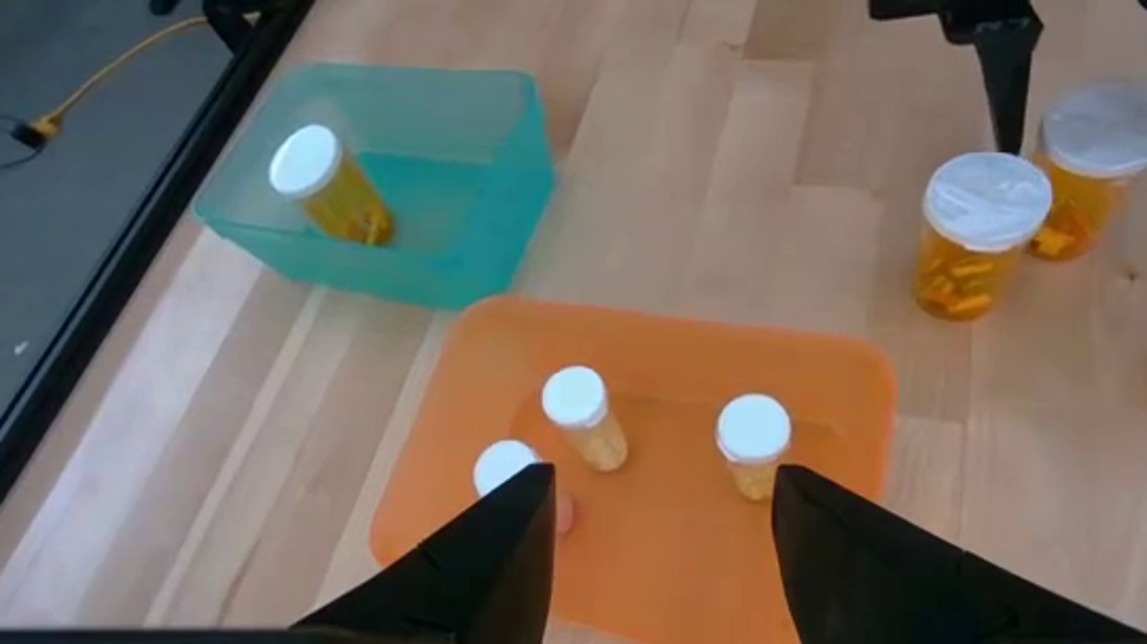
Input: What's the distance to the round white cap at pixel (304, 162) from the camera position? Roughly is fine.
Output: Depth: 38 cm.
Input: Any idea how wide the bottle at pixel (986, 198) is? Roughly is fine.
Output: roughly 4 cm
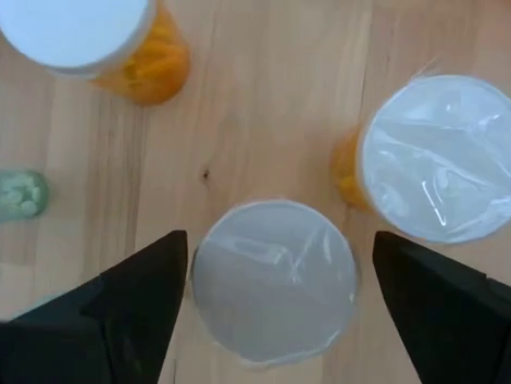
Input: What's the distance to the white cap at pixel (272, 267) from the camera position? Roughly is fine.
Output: Depth: 9 cm.
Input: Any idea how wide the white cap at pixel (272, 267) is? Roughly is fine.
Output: roughly 4 cm
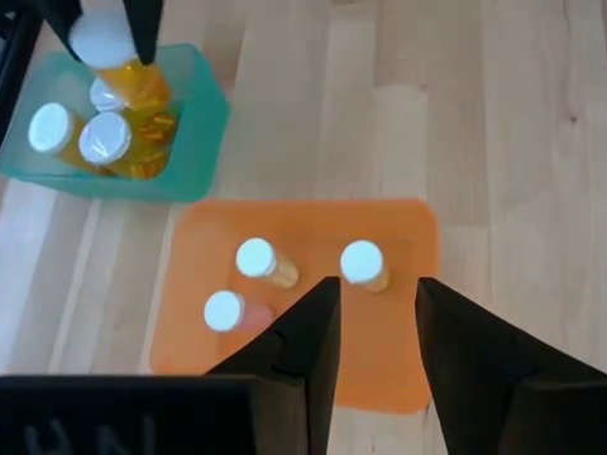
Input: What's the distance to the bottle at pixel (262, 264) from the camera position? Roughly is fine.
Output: Depth: 27 cm.
